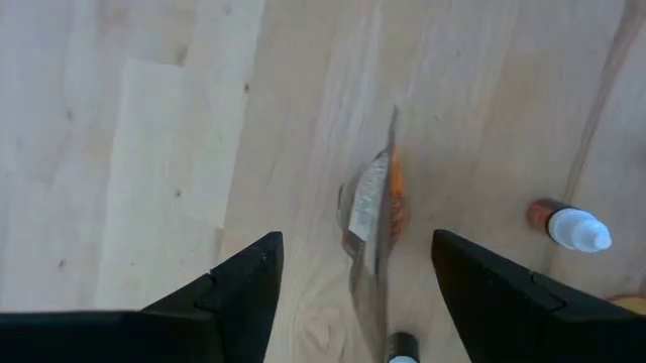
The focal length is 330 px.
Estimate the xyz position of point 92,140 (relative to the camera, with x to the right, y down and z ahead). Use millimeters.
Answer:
(-166, -31, 229)

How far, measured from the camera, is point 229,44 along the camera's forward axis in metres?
0.202

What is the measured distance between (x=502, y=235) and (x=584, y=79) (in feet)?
0.296

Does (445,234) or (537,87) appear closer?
(445,234)

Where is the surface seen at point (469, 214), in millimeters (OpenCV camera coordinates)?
(81, 17, 183)

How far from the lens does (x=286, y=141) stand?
0.658 ft

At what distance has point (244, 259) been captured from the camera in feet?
0.271

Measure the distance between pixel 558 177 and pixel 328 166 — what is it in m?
0.125

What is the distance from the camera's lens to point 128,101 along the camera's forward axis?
22.0 centimetres

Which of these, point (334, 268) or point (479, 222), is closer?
point (479, 222)

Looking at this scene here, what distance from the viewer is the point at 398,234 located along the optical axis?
19.2 cm

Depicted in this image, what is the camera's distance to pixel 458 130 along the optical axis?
18.0 centimetres

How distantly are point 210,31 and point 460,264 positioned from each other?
0.198 m

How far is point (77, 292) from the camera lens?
0.806ft

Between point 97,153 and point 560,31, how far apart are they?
295mm

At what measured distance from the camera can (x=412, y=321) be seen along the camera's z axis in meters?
0.195

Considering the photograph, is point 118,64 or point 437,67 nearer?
point 437,67

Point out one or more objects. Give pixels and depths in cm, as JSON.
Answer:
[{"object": "white-capped bottle", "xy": [570, 227], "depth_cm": 14.1}]
